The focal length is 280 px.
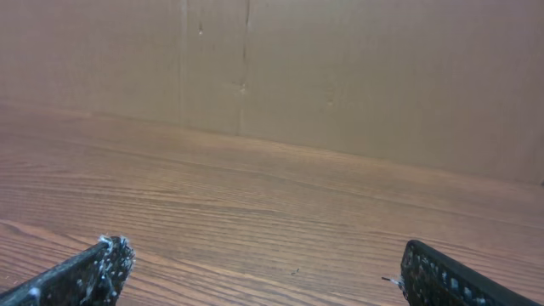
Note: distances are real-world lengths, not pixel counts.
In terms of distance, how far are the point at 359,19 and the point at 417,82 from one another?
0.168m

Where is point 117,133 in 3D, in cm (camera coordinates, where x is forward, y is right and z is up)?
(59.4, -32.9, 3.9)

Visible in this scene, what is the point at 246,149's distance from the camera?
0.587 m

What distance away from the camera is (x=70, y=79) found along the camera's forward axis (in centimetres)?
67.0

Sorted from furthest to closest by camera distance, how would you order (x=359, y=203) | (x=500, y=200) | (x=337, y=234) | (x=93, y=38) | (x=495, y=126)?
(x=93, y=38) → (x=495, y=126) → (x=500, y=200) → (x=359, y=203) → (x=337, y=234)

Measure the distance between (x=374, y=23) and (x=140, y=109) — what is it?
0.551 metres

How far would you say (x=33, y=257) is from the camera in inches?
11.60

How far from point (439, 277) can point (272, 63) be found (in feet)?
1.802

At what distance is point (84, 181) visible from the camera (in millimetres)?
426

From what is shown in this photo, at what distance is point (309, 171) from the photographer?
529 millimetres

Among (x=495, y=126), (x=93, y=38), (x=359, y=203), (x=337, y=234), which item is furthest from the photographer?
(x=93, y=38)

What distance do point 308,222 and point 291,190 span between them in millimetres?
79

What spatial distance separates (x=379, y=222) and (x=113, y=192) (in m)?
0.399

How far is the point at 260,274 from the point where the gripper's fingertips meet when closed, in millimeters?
232

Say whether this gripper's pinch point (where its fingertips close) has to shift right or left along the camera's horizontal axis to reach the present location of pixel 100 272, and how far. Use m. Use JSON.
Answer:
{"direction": "left", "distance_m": 0.050}

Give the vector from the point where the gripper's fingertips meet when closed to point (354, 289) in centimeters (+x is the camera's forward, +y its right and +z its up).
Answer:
(20.4, 9.3, -11.5)

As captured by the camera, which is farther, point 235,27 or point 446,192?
point 235,27

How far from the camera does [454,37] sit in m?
0.502

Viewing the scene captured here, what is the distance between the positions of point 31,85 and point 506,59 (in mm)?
1059

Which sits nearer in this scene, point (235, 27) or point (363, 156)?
point (235, 27)

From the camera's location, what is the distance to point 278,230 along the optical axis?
1.214 ft

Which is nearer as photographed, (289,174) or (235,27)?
(289,174)

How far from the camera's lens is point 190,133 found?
2.074 feet

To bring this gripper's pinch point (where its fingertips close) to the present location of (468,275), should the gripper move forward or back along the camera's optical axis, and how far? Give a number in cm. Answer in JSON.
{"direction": "back", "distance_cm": 2.8}

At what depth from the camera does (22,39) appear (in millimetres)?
652

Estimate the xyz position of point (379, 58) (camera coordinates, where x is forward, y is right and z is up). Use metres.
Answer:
(0.537, 0.215, 0.183)

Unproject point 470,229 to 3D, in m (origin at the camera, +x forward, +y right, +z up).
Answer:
(0.415, 0.305, -0.117)
